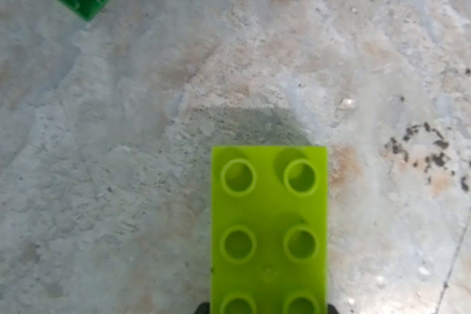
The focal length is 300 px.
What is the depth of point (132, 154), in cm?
9.8
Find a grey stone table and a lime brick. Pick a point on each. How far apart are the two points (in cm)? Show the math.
Grey stone table: at (28, 147), depth ≈ 9.7 cm
Lime brick: at (268, 239), depth ≈ 7.8 cm
Difference in the image plane ≈ 8.1 cm
Depth difference = 9.7 - 7.8 = 1.9 cm
Distance = sqrt(difference in the image plane^2 + depth difference^2) = sqrt(8.1^2 + 1.9^2) = 8.3 cm
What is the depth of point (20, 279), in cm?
9.7
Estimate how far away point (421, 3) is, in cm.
10.2
